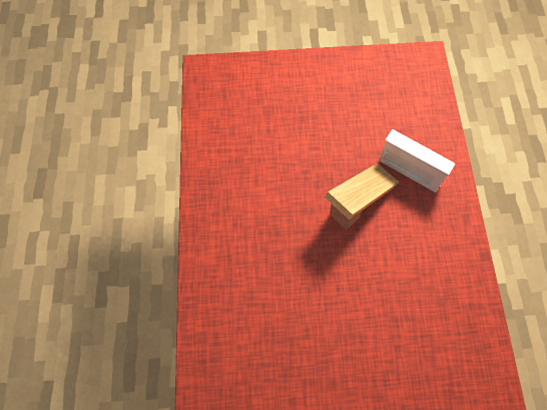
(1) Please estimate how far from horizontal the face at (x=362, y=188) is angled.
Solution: 34 degrees.
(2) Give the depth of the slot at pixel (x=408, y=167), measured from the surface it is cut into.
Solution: 6 millimetres.
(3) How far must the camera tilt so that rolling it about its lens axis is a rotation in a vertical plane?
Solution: 68 degrees.
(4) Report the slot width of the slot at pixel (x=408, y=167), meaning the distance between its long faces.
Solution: 41 millimetres.
